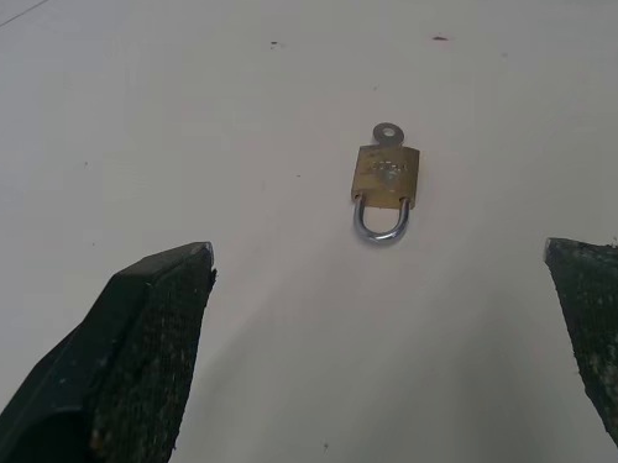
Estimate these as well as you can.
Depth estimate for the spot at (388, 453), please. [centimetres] 12.3
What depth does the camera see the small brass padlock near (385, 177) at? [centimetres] 17.6
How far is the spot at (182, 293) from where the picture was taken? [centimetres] 8.7
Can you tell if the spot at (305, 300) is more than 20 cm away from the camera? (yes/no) no
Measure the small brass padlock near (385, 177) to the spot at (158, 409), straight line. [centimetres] 12.2
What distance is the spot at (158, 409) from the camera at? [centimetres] 7.5
